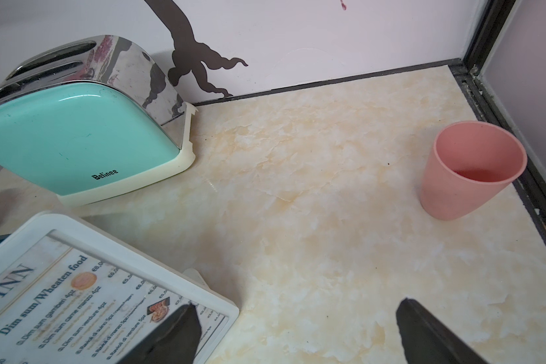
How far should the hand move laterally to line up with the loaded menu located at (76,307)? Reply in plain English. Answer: The side-to-side move that centers the gripper on the loaded menu located at (76,307) is 16.6 cm left.
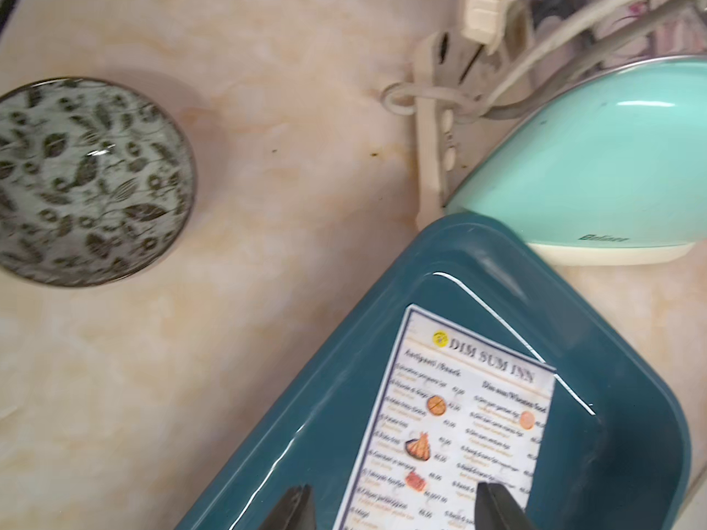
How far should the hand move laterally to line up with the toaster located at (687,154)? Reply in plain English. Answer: The side-to-side move that centers the gripper on the toaster located at (687,154) is 15.4 cm right.
